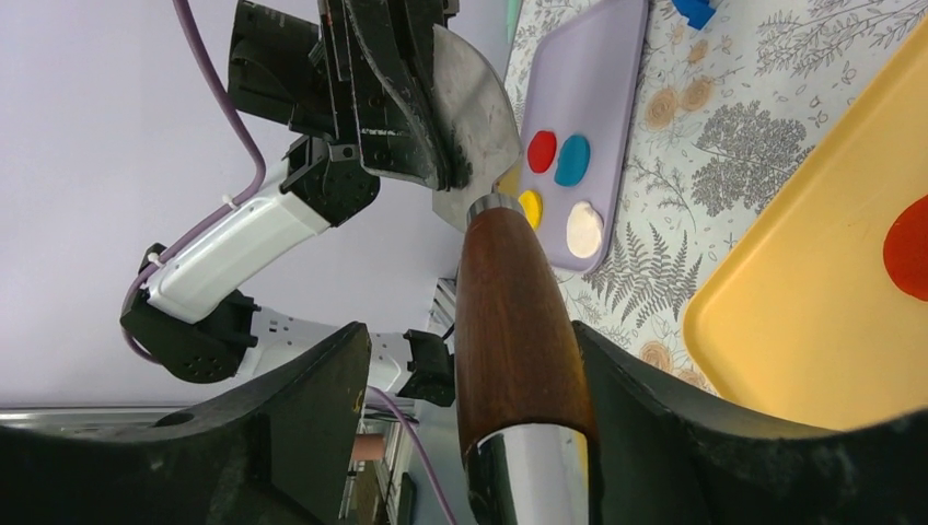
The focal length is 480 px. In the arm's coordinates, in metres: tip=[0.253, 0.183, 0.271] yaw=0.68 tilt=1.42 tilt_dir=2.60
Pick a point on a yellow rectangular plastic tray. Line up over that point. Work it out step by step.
Yellow rectangular plastic tray: at (807, 330)
Going straight down, the gripper lands at: (923, 361)
Gap right in the image ≈ -0.053 m
Gap up in the image ≈ 0.025 m
Image right, in the arm's axes = (cos(yaw), sin(yaw)) = (cos(0.68), sin(0.68)) = (0.778, 0.629)
Image up, in the arm's axes = (-sin(yaw), cos(yaw)) = (-0.629, 0.778)
Move = gap right × image right + gap up × image up = -0.053 × (0.778, 0.629) + 0.025 × (-0.629, 0.778) = (-0.057, -0.014) m
Goal = tip + move = (0.253, 0.183) + (-0.057, -0.014) = (0.196, 0.169) m
Distance to move = √((-0.057)² + (-0.014)²) = 0.059 m
Already lined up (within 0.02 m)? 0.059 ≥ 0.02, so no
